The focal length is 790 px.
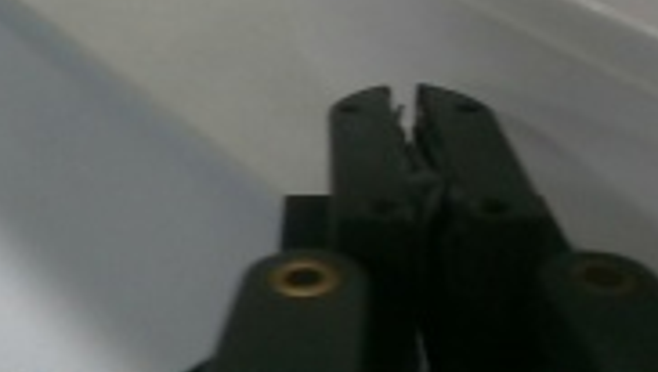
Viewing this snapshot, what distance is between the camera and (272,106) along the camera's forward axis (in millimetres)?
167

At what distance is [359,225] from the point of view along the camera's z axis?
0.079 meters

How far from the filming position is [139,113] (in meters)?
0.183

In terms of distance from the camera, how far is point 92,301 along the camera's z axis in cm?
16.2

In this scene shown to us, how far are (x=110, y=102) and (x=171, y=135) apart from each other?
0.78 inches

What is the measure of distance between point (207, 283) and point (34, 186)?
0.161 ft

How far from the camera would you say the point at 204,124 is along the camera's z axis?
0.544 feet

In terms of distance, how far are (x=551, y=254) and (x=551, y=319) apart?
10mm

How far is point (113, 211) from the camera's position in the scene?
17.1 centimetres

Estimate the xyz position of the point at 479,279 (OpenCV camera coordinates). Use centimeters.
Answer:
(1.5, 0.9, 7.9)

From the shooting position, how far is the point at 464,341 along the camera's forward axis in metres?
0.080

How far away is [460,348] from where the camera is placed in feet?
0.264

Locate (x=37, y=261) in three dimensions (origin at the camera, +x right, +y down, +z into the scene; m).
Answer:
(-0.061, 0.016, 0.167)

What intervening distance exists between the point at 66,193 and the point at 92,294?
0.026 metres

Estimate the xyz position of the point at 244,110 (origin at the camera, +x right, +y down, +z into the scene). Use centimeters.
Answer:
(-1.8, -1.6, 16.7)

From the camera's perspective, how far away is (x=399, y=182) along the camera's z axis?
0.086 m

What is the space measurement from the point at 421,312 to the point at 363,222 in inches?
0.50
